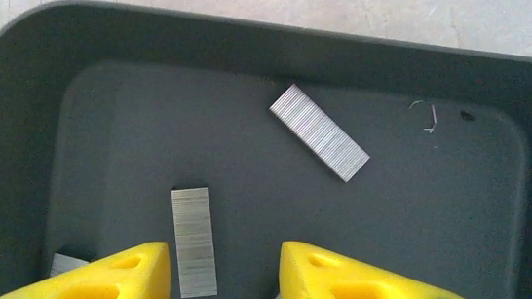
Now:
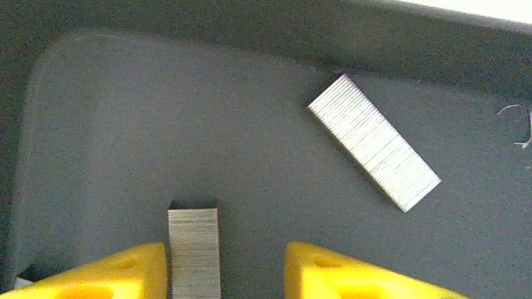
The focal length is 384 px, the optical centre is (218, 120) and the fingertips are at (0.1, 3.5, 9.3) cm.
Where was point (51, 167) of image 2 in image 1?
[78, 166]
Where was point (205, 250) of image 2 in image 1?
[200, 220]
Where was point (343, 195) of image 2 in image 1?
[299, 172]
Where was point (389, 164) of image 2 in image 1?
[331, 147]
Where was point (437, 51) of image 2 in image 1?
[359, 65]
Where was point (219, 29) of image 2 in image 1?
[202, 55]
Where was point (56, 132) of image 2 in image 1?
[82, 140]
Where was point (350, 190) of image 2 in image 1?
[304, 168]
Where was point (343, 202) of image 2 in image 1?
[300, 177]
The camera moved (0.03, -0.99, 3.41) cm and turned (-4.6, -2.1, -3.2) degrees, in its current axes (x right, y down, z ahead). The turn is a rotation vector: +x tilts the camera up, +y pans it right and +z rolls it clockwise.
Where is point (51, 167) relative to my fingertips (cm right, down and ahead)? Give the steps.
In image 1: (78, 166)
Lens distortion: small
With the camera's turn undone = (78, 166) rotated by (4.6, 2.1, 3.2) degrees = (93, 127)
Parallax in x = 93 - 51 = 42 px
Pixels from centre = 93 - 218 = -125 px
Depth = (focal length · move right - pixels from centre · move ahead) / parallax = (384 · 0.03 - (-125) · 3.41) / 42 = (11.52 - (-426.25)) / 42 = 437.77 / 42 = 10.4 cm
Right of the camera = (x - centre x) · depth / focal length = (51 - 218) · 10.4 / 384 = -4.5 cm
Down from the camera = (y - centre y) · depth / focal length = (167 - 120) · 10.4 / 384 = 1.3 cm
From the fingertips = (right, down, depth) - fingertips = (-4.5, 1.3, 10.4) - (0.1, 3.5, 9.3) = (-4.6, -2.2, 1.1) cm
Between the fingers? no
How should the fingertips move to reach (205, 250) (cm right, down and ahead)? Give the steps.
In image 1: (200, 220)
Lens distortion: small
With the camera's turn undone = (200, 220) rotated by (4.6, 2.1, 3.2) degrees = (210, 187)
Parallax in y = 187 - 250 = -63 px
Pixels from centre = 187 - 120 = 67 px
Depth = (focal length · move down - pixels from centre · move ahead) / parallax = (384 · (-0.99) - 67 · 3.41) / (-63) = (-380.16 - 228.47) / (-63) = -608.63 / (-63) = 9.7 cm
Right of the camera = (x - centre x) · depth / focal length = (205 - 218) · 9.7 / 384 = -0.3 cm
Down from the camera = (y - centre y) · depth / focal length = (250 - 120) · 9.7 / 384 = 3.3 cm
From the fingertips = (right, down, depth) - fingertips = (-0.3, 3.3, 9.7) - (0.1, 3.5, 9.3) = (-0.4, -0.2, 0.4) cm
Between the fingers? yes
